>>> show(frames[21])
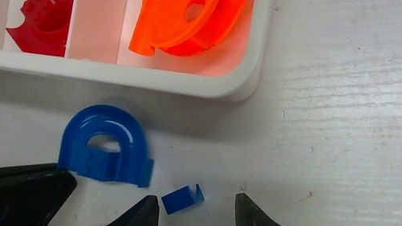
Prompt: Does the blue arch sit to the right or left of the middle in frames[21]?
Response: left

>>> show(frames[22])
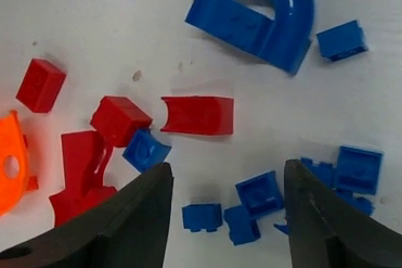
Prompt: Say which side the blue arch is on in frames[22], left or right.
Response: right

